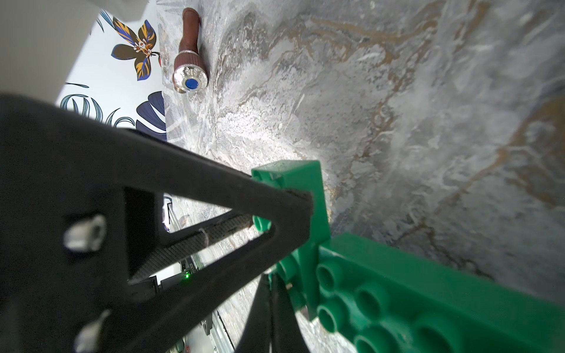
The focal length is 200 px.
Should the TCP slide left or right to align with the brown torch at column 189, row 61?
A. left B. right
A. left
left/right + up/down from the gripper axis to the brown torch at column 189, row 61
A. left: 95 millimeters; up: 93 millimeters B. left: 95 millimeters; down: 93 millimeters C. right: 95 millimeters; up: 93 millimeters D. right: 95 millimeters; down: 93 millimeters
A. left: 95 millimeters; up: 93 millimeters
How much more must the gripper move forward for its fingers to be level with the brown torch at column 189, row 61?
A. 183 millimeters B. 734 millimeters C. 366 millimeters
A. 183 millimeters
